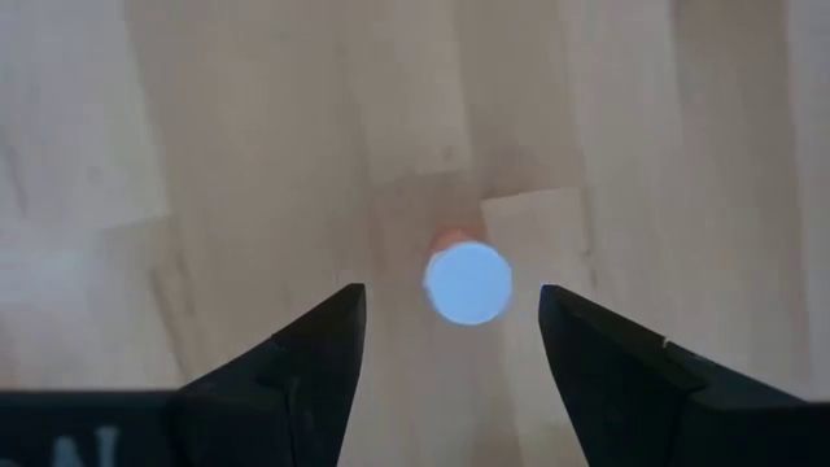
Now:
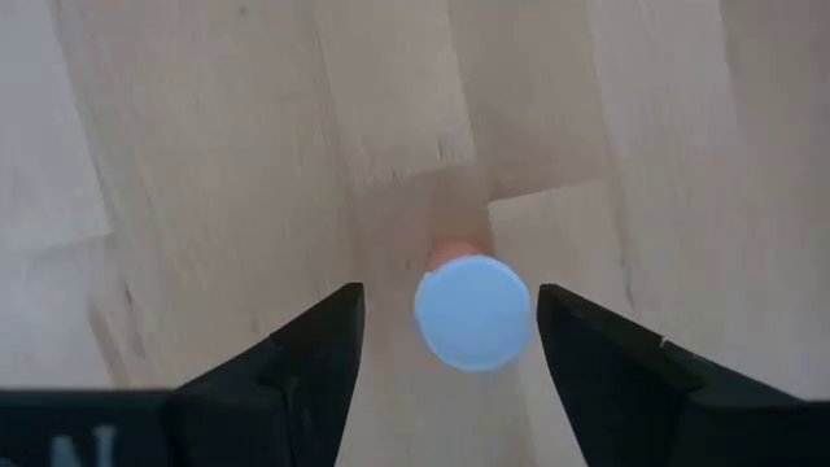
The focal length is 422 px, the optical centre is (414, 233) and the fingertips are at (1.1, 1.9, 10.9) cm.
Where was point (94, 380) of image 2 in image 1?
[152, 341]
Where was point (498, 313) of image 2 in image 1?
[488, 285]
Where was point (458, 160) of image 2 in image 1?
[457, 164]
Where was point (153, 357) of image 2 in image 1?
[203, 322]
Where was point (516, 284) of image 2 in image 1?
[503, 266]
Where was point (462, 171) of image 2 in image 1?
[460, 175]
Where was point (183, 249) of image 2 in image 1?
[227, 230]
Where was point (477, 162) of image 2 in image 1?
[473, 166]
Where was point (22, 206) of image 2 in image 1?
[95, 191]
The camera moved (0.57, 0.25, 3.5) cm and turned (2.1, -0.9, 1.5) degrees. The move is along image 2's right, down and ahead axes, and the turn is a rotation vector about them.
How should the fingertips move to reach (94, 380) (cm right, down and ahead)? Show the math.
Same point in image 1: (152, 341)
Lens distortion: small
Without the rotation = (152, 341) rotated by (-2.1, 0.9, -1.5) degrees = (162, 363)
Shift in x = 162 - 94 = 68 px
Pixels from centre = 162 - 414 = -252 px
Depth = (focal length * move right - pixels from centre * move ahead) / shift = (422 * 0.57 - (-252) * 3.5) / 68 = (240.54 - (-882)) / 68 = 1122.54 / 68 = 16.5 cm
Right of the camera: about -12.8 cm
Down from the camera: about 5.9 cm
From the fingertips = (right, down, depth) - fingertips = (-12.8, 5.9, 16.5) - (1.1, 1.9, 10.9) = (-13.9, 4.0, 5.6) cm
Between the fingers? no
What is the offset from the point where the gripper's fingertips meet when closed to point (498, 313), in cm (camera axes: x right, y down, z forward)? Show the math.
Same point in image 1: (488, 285)
Lens distortion: small
Without the rotation = (488, 285) rotated by (-2.1, 0.9, -1.5) degrees = (497, 299)
Shift in y = 299 - 313 = -14 px
Pixels from centre = 299 - 233 = 66 px
Depth = (focal length * move down - pixels from centre * move ahead) / shift = (422 * 0.25 - 66 * 3.5) / (-14) = (105.5 - 231) / (-14) = -125.5 / (-14) = 9.0 cm
Right of the camera = (x - centre x) * depth / focal length = (498 - 414) * 9.0 / 422 = 1.8 cm
Down from the camera = (y - centre y) * depth / focal length = (313 - 233) * 9.0 / 422 = 1.7 cm
From the fingertips = (right, down, depth) - fingertips = (1.8, 1.7, 9.0) - (1.1, 1.9, 10.9) = (0.7, -0.2, -1.9) cm
Between the fingers? yes
